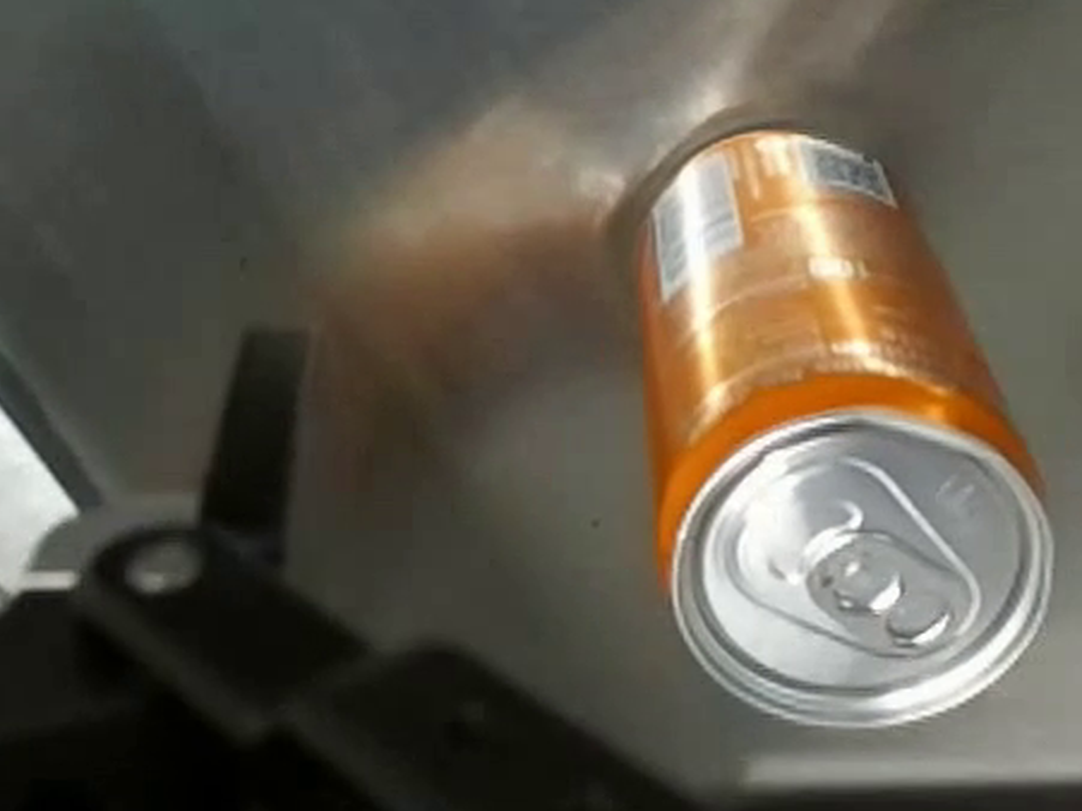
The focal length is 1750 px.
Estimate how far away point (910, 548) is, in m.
0.248
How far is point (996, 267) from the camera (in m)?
0.348
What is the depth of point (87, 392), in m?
0.238
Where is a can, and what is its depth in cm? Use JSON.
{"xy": [850, 519], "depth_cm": 24.8}
